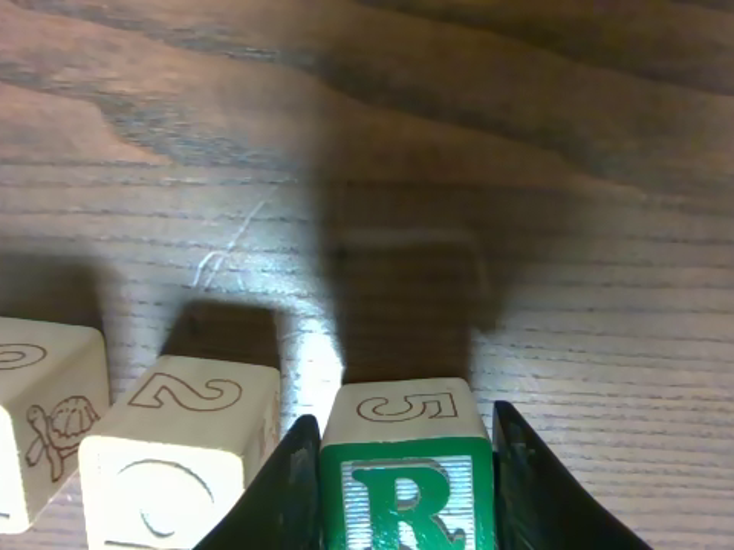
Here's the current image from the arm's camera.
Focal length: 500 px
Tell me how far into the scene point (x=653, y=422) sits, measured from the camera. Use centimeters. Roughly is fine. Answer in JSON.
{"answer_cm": 12}

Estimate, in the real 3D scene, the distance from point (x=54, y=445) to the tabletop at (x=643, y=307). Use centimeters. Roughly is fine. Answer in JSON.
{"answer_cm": 13}

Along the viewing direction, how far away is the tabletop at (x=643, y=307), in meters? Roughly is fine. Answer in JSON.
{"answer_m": 0.11}

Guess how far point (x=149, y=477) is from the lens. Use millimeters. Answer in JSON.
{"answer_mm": 91}

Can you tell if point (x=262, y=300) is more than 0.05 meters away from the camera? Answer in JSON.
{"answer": true}

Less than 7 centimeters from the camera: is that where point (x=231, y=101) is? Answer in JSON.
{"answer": false}

